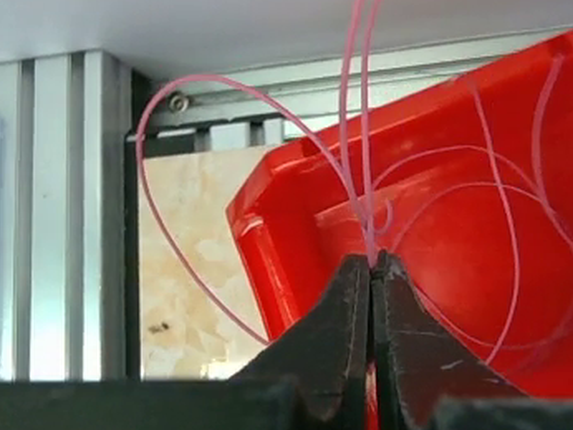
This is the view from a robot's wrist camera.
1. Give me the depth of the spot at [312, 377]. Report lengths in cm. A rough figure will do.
8
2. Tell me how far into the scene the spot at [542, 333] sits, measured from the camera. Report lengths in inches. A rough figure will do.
10
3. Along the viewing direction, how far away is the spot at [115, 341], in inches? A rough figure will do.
13
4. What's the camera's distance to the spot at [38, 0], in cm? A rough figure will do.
28
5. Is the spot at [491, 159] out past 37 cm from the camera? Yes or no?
no
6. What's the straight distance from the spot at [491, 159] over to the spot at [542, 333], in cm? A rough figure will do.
8
